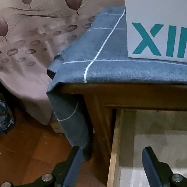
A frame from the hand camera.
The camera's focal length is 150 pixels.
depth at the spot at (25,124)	771 millimetres.
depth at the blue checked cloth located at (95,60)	162 millimetres.
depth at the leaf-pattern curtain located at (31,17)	428 millimetres.
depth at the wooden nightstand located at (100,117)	249 millimetres.
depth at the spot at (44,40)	480 millimetres.
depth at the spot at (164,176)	68 millimetres.
